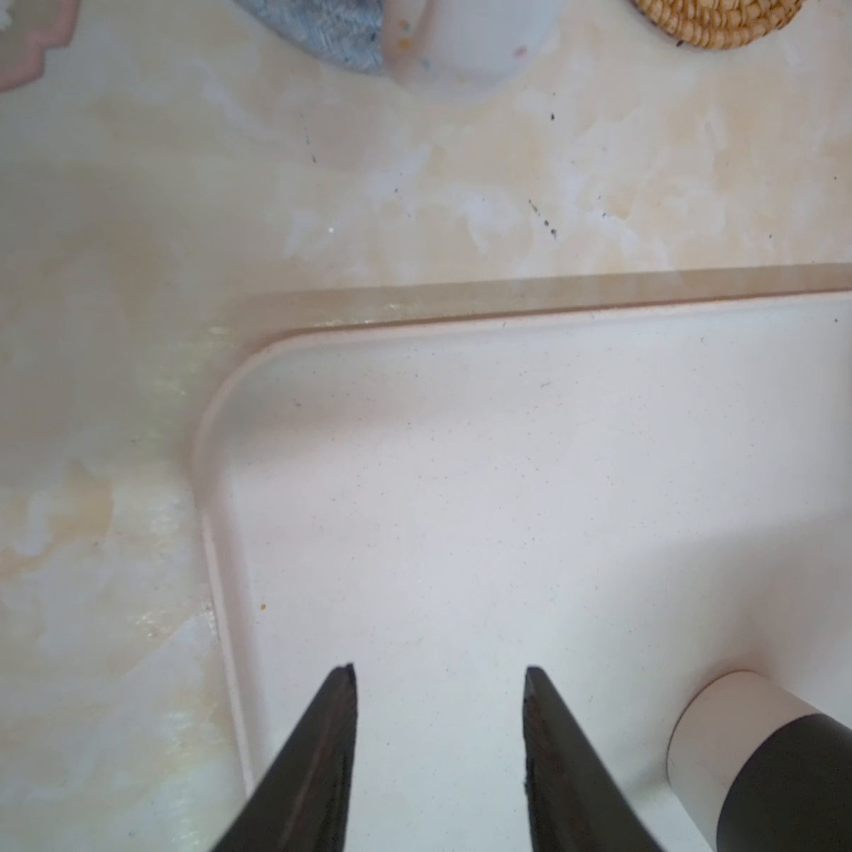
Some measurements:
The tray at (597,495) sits 0.107 metres from the gripper's fingertips.
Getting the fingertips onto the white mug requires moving 0.002 metres right, 0.101 metres up and 0.016 metres forward.
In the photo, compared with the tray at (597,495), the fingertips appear lower.
